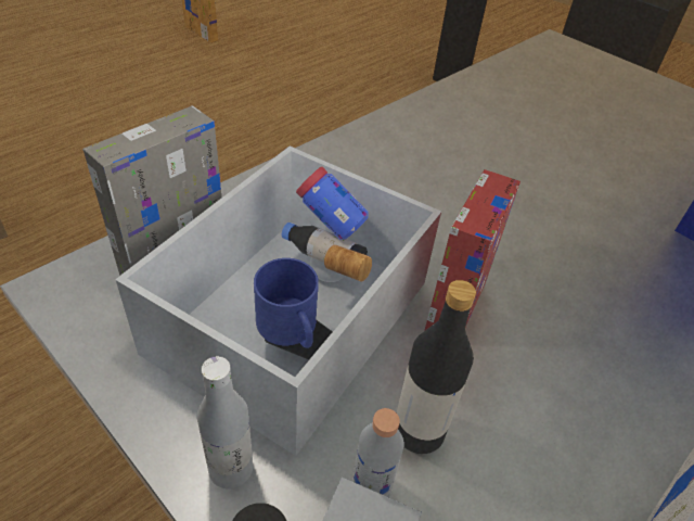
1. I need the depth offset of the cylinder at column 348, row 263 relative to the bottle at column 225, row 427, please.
approx. 21.3 centimetres
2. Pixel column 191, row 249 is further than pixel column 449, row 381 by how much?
approx. 19.7 centimetres
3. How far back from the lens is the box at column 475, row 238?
approx. 81.6 centimetres
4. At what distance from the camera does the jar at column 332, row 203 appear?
approx. 91.0 centimetres
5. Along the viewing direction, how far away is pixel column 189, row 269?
approx. 91.9 centimetres
